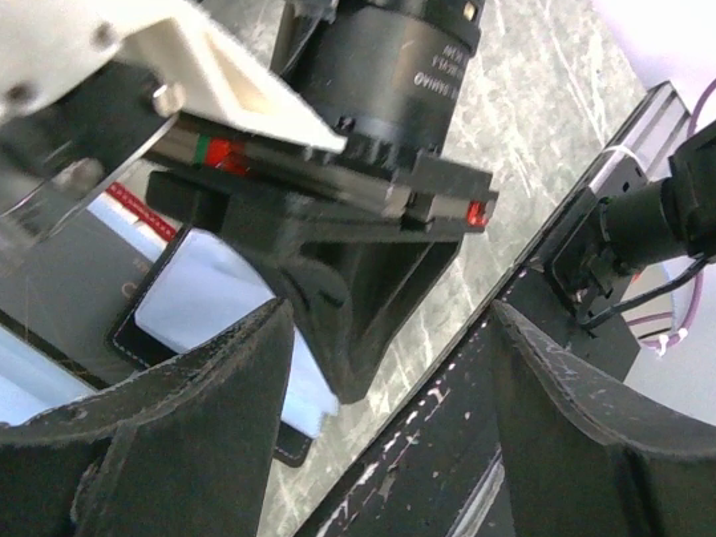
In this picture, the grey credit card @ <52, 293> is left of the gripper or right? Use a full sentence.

In the photo, the grey credit card @ <52, 293> is found to the left of the gripper.

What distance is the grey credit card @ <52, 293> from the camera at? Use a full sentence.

In camera coordinates, the grey credit card @ <52, 293> has a depth of 0.220 meters.

